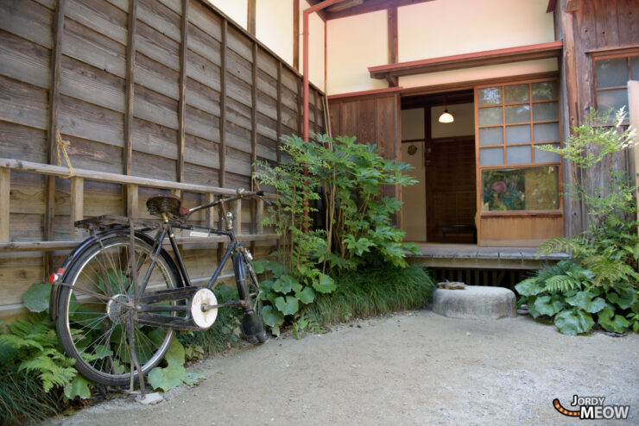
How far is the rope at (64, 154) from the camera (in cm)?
213.3
